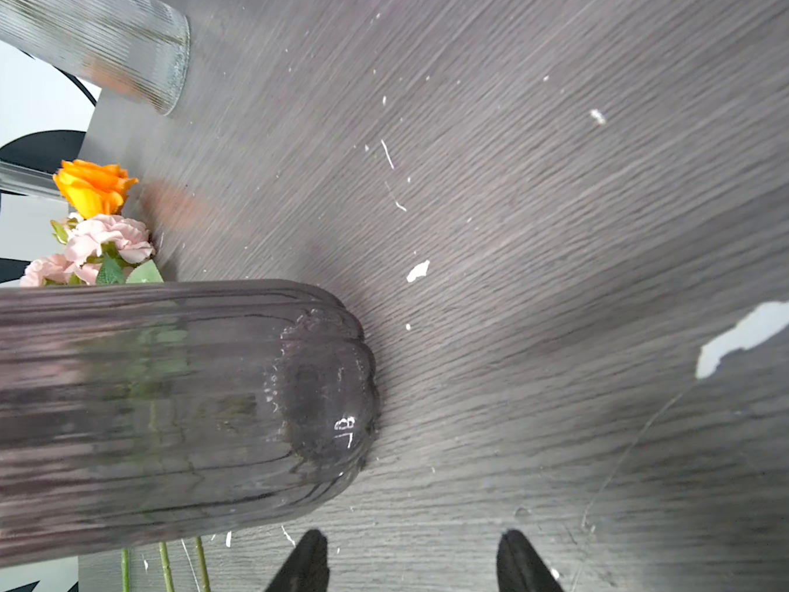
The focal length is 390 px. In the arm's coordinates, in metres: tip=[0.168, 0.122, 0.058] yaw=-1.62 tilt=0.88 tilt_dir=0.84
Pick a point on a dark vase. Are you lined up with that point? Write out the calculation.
Dark vase: at (121, 418)
Spot straight below the gripper: (519, 488)
Gap right in the image ≈ -0.087 m
Gap up in the image ≈ 0.024 m
Image right, in the arm's axes = (cos(yaw), sin(yaw)) = (cos(-1.62), sin(-1.62)) = (-0.049, -0.999)
Image up, in the arm's axes = (-sin(yaw), cos(yaw)) = (0.999, -0.049)
Move = gap right × image right + gap up × image up = -0.087 × (-0.049, -0.999) + 0.024 × (0.999, -0.049) = (0.028, 0.086) m
Goal = tip + move = (0.168, 0.122) + (0.028, 0.086) = (0.196, 0.208) m
Distance to move = √(0.028² + 0.086²) = 0.090 m
Lined up (within 0.02 m)? 0.090 ≥ 0.02, so no
